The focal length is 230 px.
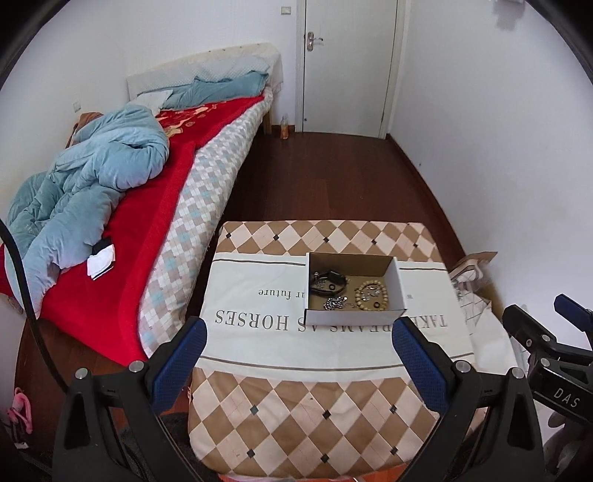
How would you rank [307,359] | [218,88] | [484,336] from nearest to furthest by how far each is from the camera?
1. [307,359]
2. [484,336]
3. [218,88]

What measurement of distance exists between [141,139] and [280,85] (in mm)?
1620

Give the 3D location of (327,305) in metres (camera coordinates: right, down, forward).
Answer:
(0.055, 0.104, 0.431)

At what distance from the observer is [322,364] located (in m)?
0.365

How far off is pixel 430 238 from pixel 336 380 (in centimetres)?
45.6

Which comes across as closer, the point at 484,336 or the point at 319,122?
the point at 484,336

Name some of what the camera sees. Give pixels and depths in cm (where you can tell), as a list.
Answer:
- white door [348,63]: 147.5 cm
- bed [182,192]: 62.1 cm
- open cardboard box [398,293]: 39.2 cm
- cloth-covered table [297,400]: 32.2 cm
- wooden bead bracelet [371,295]
- black strap [328,279]: 47.4 cm

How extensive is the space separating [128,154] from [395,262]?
0.810 metres

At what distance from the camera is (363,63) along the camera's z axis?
57.24 inches

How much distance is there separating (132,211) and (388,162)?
184.9cm

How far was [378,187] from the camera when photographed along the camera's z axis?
148.4cm

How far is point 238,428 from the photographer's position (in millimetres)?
284

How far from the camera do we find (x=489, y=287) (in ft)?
2.428

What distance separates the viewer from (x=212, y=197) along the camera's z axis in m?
0.661

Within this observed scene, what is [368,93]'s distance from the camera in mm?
1700

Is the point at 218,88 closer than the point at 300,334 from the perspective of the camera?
No

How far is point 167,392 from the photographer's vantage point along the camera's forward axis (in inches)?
2.54

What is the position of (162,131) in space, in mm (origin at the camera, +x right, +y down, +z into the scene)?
(-606, -535, 775)
